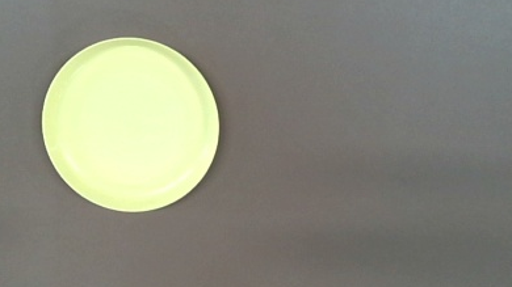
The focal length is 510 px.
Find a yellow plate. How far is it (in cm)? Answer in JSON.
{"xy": [129, 123], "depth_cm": 54.3}
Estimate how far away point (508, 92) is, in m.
0.533
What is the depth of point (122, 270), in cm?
59.1
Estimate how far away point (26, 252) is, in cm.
58.7
